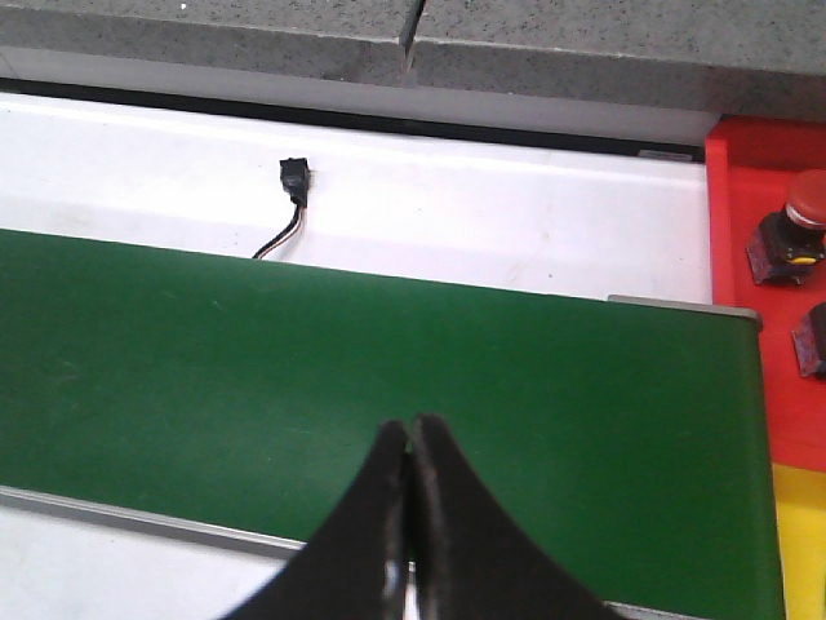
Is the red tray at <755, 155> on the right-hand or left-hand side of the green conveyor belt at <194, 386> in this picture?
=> right
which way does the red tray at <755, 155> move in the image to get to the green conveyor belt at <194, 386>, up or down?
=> down
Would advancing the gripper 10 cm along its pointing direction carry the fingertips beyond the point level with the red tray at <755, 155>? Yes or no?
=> no
